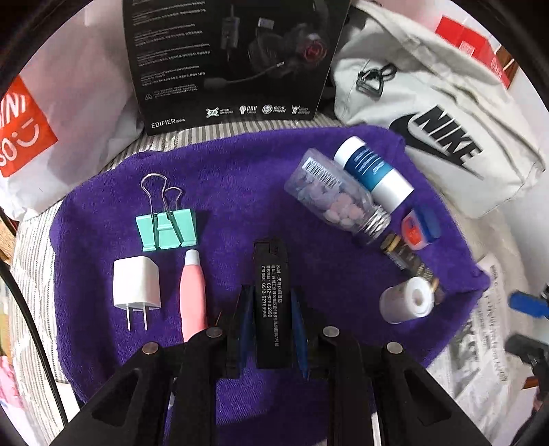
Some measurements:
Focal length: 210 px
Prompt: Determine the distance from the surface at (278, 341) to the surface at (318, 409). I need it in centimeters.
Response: 6.1

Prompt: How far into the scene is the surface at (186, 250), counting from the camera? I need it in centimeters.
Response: 13.6

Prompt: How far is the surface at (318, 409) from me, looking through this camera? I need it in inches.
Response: 3.9

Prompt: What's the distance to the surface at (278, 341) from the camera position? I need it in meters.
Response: 0.103

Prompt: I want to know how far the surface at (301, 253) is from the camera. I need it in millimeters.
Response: 147

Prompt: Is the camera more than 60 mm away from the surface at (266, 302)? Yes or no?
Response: Yes.

